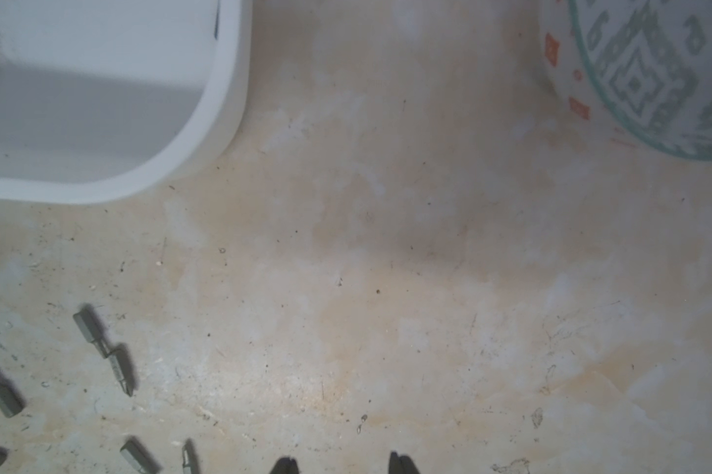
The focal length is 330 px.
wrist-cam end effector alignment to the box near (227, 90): Left: 1 in; up: 3 in.
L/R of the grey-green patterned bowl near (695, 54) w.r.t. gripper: Right.
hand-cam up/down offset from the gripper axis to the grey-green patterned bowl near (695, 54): Up: 4 in.
